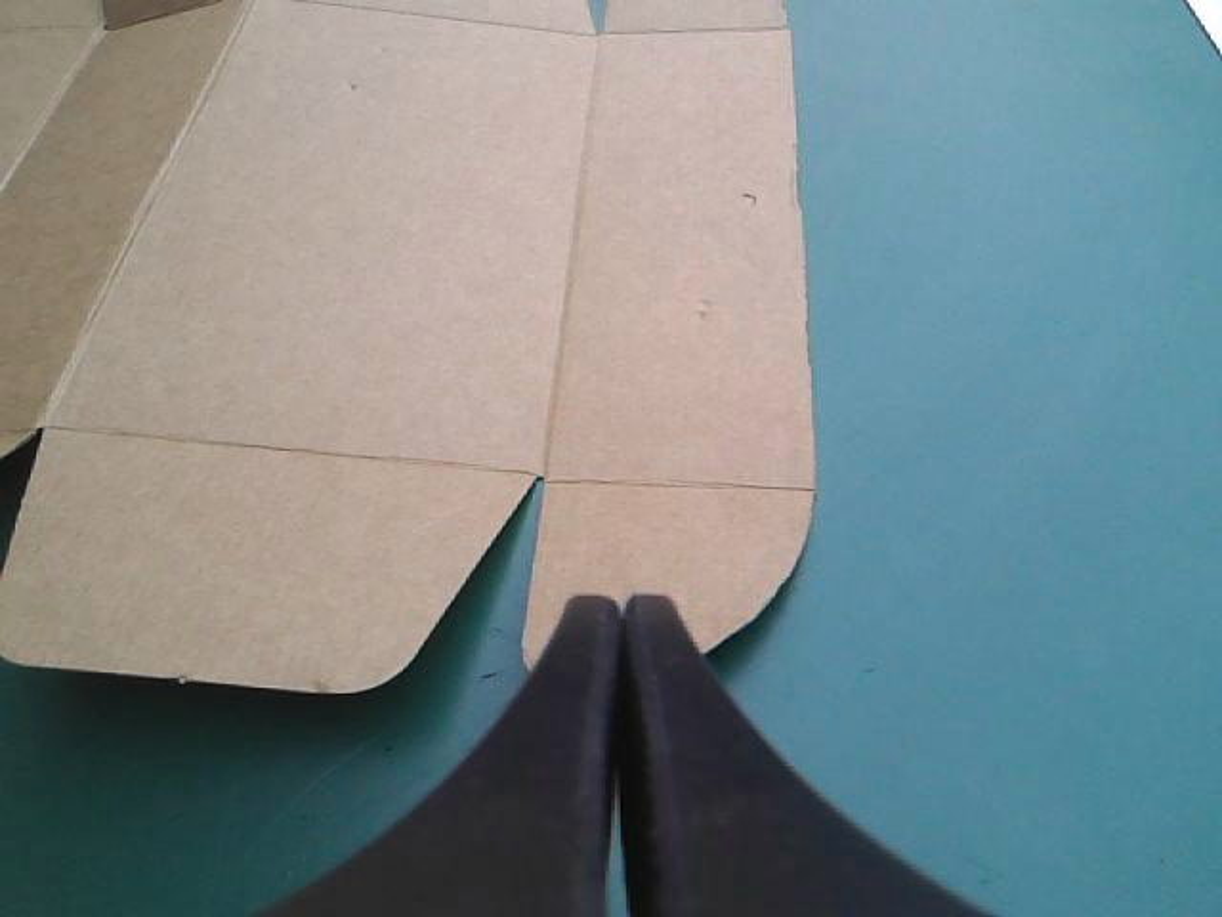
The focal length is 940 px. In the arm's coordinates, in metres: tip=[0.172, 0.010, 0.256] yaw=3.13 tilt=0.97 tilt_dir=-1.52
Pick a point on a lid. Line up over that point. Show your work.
Lid: pixel (411, 249)
Where the gripper would land: (657, 890)
Gap right in the picture: about -0.105 m
Gap up in the picture: about 0.253 m
Picture right, in the arm's axes = (cos(yaw), sin(yaw)) = (cos(3.13), sin(3.13)) = (-1.000, 0.012)
Picture up, in the arm's axes = (-sin(yaw), cos(yaw)) = (-0.012, -1.000)
Move = gap right * picture right + gap up * picture up = -0.105 * (-1.000, 0.012) + 0.253 * (-0.012, -1.000) = (0.102, -0.254) m
Target = tip + move = (0.172, 0.010) + (0.102, -0.254) = (0.274, -0.244) m
Length of the move = sqrt(0.102^2 + (-0.254)^2) = 0.274 m
Already lined up (within 0.02 m)? 0.274 >= 0.02, so no
